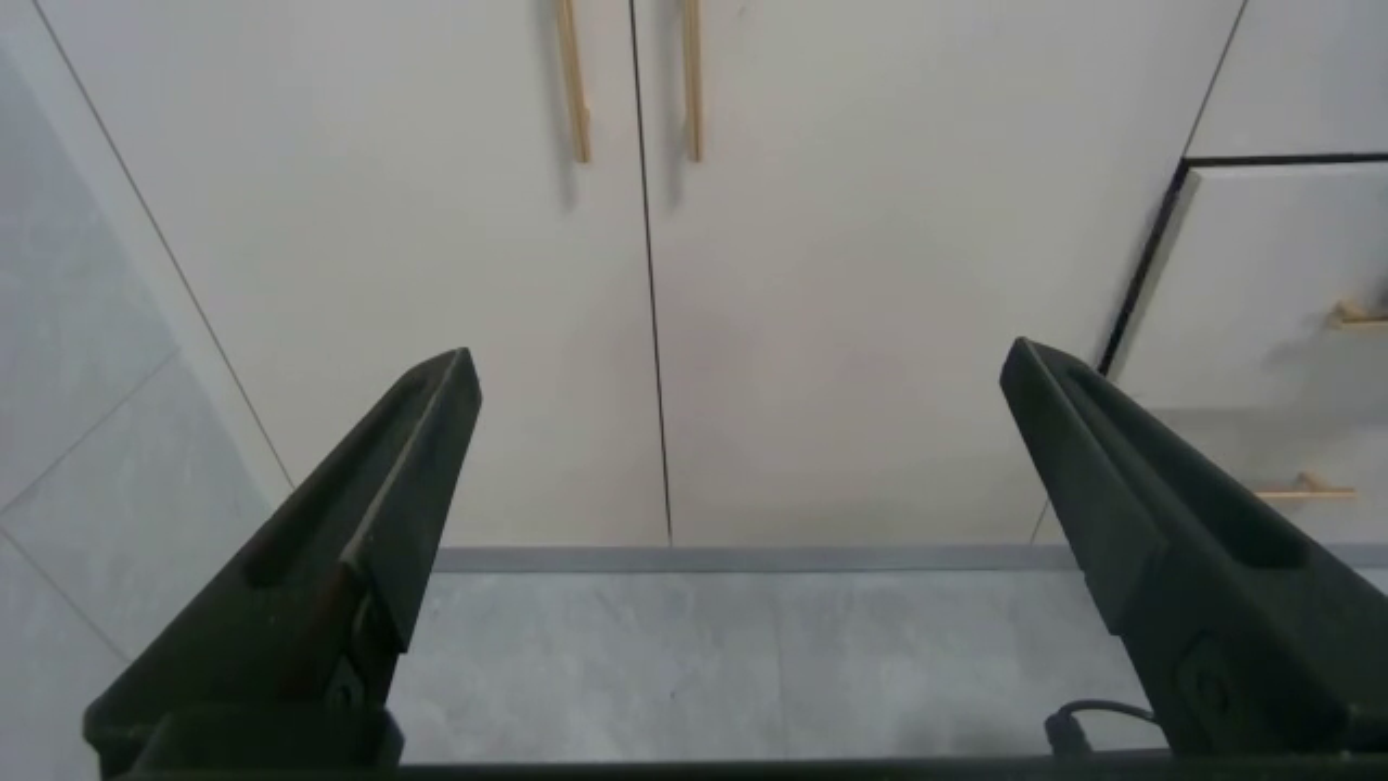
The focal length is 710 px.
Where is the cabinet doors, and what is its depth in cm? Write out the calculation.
Pixel: (870, 259)
Edges: (656, 273), (1128, 273)
Size in the image = 1128 - 656 = 472 px
Physical size ~ 38.4 cm
Distance = focal length * physical size / size in the image = 710 * 38.4 / 472 = 57.8 cm
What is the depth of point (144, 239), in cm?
56.6
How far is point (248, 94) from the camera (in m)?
0.496
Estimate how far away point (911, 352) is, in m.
0.627
